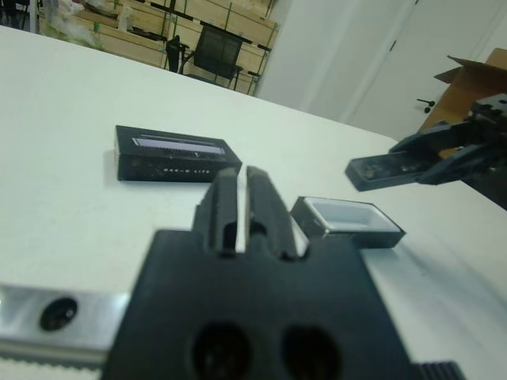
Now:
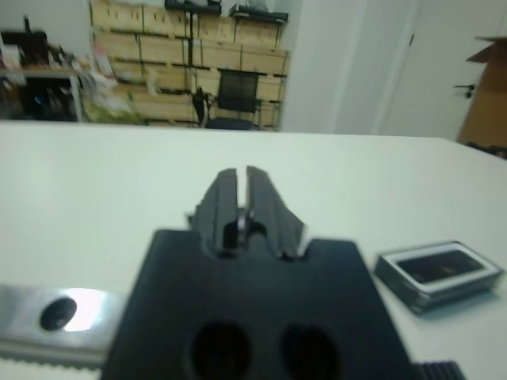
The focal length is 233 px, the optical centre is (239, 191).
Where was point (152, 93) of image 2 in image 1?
[122, 29]
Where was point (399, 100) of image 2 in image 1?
[367, 102]
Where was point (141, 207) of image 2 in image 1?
[70, 115]
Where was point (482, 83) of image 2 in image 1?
[442, 101]
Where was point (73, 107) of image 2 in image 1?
[27, 26]
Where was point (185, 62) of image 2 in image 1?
[167, 5]
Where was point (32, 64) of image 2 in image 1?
out of view
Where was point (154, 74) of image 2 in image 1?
[129, 9]
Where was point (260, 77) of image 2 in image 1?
[243, 44]
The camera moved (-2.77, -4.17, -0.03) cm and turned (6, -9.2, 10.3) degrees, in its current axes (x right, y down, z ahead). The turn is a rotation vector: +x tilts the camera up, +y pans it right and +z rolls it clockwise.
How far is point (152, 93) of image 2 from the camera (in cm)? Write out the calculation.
Match in image 1: (122, 29)
Lens distortion: small
With the camera's turn undone = (122, 29) rotated by (-6, 9.2, -10.3) degrees = (150, 89)
Shift in y = 89 − 93 = -4 px, too small to triangulate
Estimated depth ≈ 231.2 cm
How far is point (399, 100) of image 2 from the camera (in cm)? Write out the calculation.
Match in image 1: (367, 102)
Lens distortion: small
With the camera's turn undone = (367, 102) rotated by (-6, 9.2, -10.3) degrees = (396, 96)
Shift in y = 96 − 100 = -4 px, too small to triangulate
Estimated depth ≈ 235.3 cm
